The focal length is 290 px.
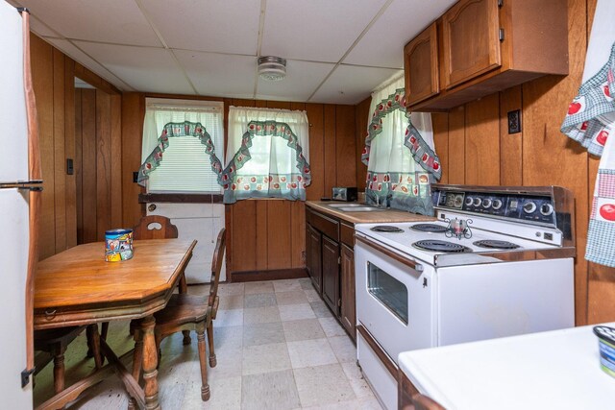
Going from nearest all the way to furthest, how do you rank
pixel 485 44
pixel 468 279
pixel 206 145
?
pixel 468 279 → pixel 485 44 → pixel 206 145

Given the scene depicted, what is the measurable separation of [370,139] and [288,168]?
1.03 meters

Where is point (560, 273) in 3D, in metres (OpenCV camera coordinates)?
(1.04, 0.28, 1.19)

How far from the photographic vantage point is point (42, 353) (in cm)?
204

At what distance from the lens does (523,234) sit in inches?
53.4

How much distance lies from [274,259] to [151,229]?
1537 mm

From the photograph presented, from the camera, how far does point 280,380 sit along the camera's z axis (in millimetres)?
1759

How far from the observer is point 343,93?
3.21 m

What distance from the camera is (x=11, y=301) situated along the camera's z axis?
824mm

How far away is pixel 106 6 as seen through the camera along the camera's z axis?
1.61 metres

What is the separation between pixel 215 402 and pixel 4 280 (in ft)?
4.00

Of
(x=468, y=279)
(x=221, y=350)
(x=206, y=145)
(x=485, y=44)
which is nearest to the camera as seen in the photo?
(x=468, y=279)

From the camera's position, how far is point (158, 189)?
330 cm

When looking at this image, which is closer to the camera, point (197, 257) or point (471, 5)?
point (471, 5)

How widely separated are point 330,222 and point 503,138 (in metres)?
1.35

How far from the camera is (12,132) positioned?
82 cm

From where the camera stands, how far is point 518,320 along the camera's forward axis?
1136 millimetres

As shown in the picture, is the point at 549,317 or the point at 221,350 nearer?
the point at 549,317

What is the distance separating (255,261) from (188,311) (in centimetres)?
183

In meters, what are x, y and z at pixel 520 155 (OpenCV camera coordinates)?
(1.08, -0.25, 1.48)

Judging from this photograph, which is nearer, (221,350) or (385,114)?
(221,350)

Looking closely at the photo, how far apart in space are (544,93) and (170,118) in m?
3.26

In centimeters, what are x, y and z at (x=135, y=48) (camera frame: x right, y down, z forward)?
(-125, -114, 212)
